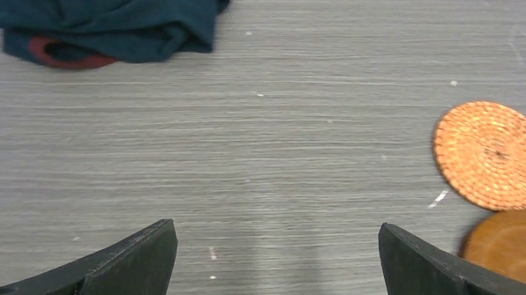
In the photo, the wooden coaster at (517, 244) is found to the right of the gripper.
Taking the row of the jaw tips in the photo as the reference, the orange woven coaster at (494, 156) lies above it.
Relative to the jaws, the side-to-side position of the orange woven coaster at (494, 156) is 185 millimeters right.
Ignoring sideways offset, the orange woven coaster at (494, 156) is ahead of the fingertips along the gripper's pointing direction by 128 millimeters.
